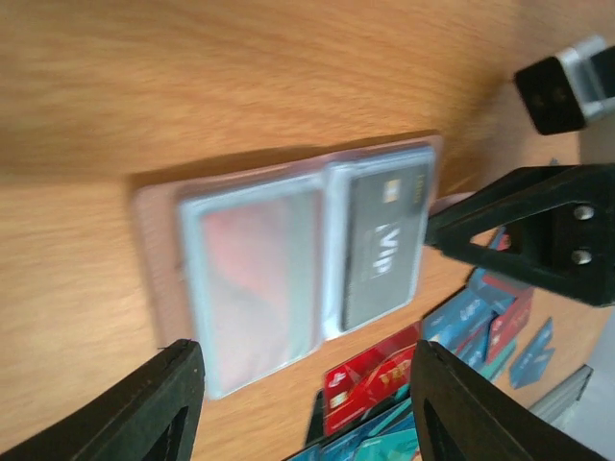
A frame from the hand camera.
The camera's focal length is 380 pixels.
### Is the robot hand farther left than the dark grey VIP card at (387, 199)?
Yes.

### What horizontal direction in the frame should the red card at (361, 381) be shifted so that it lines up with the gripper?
Left.

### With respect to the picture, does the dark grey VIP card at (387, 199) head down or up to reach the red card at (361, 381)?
Down.

